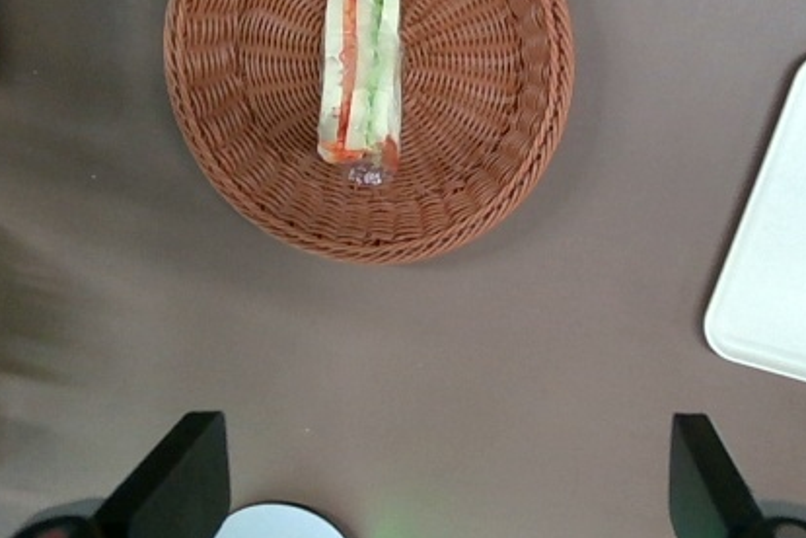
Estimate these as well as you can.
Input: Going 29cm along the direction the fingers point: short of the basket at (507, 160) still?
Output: Yes.
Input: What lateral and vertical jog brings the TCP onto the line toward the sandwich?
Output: Move 8.2cm left and 7.1cm up to align with the sandwich.
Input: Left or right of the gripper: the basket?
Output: Right.
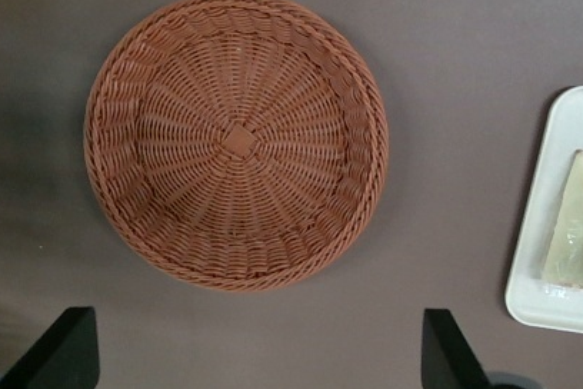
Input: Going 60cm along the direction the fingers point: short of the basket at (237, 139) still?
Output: No.
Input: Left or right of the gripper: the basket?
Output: Left.
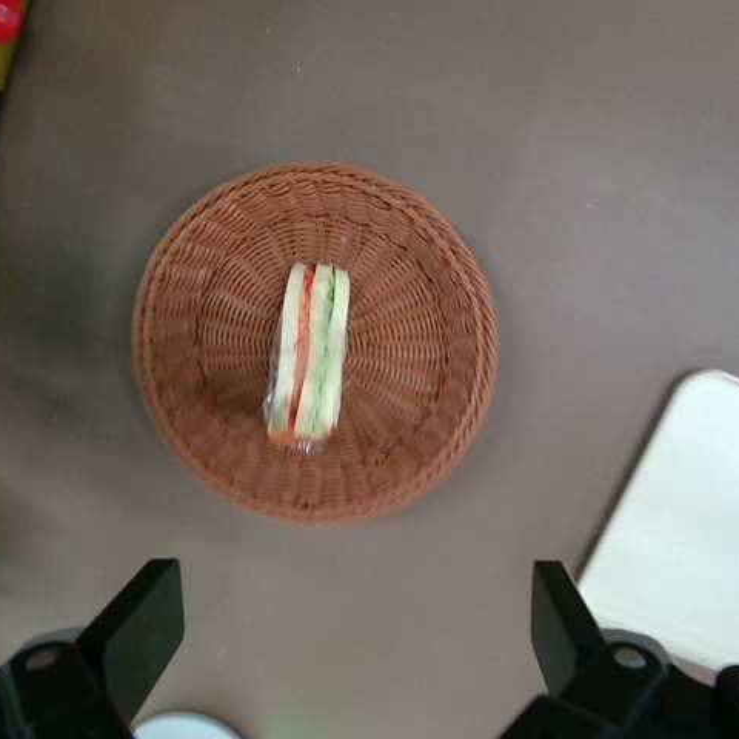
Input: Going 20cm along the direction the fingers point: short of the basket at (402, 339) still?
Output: Yes.
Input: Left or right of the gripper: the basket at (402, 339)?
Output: Right.
